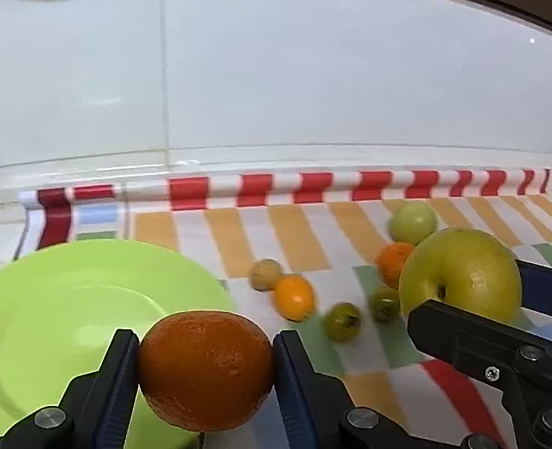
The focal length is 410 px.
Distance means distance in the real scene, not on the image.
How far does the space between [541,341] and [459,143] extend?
46.0cm

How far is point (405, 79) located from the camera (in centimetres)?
43.3

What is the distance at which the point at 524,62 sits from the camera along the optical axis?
1.509 feet

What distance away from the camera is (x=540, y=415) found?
81 millimetres

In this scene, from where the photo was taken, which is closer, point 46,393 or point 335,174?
point 46,393

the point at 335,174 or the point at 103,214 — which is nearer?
the point at 103,214

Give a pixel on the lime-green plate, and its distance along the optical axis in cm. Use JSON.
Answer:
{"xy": [50, 324], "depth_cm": 26.9}

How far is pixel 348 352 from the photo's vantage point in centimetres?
29.5

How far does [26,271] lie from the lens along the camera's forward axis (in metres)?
0.297

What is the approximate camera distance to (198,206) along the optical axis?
0.426 metres

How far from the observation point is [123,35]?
0.329 m

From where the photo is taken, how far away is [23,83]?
0.320m

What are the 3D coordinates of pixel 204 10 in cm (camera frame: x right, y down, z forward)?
(-5.9, -19.6, 33.8)

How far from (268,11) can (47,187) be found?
278mm

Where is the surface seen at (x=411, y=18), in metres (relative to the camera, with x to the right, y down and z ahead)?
(0.154, -0.220, 0.392)

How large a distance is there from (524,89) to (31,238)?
0.645 m

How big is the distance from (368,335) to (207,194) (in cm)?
21.7

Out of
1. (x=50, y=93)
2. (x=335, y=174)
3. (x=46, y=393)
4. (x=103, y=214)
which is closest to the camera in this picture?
(x=46, y=393)
